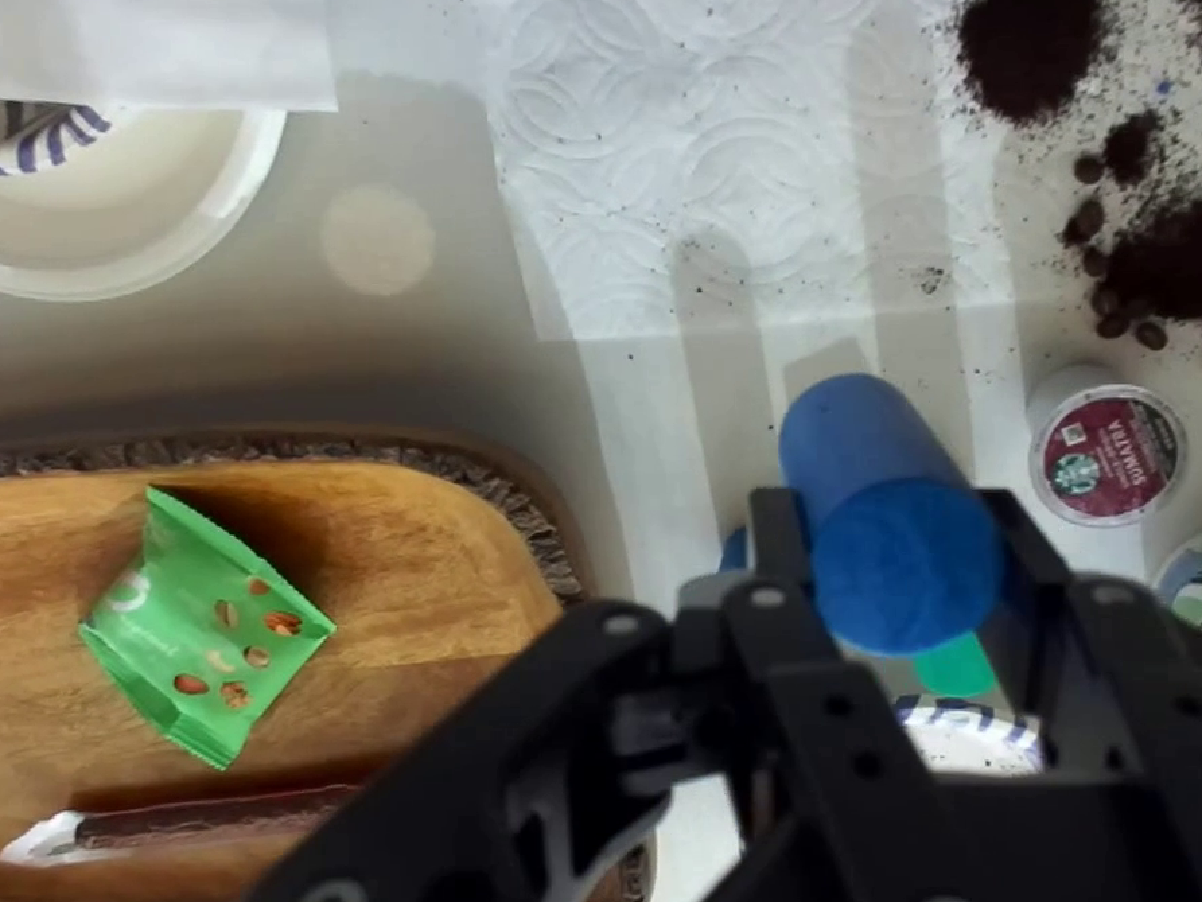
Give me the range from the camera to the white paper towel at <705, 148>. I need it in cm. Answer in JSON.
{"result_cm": 34}
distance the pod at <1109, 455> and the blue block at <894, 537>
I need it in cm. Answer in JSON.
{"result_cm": 19}
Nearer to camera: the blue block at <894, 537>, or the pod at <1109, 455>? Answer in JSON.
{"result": "blue block"}
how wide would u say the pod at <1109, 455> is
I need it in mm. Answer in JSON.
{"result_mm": 48}
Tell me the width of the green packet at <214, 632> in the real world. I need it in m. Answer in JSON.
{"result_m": 0.08}
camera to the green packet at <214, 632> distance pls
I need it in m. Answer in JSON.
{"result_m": 0.40}
